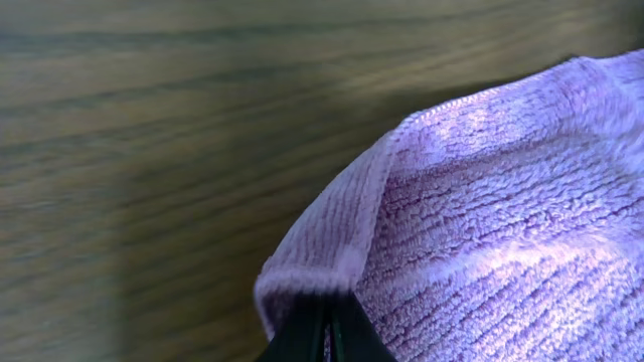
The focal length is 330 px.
Identify the one closer to the camera: the point at [46, 324] or the point at [471, 161].

the point at [46, 324]

Identify the one closer to the camera: the point at [625, 43] or the point at [363, 118].

the point at [363, 118]

Identify the one closer to the camera: the point at [306, 68] or the point at [569, 149].

the point at [306, 68]

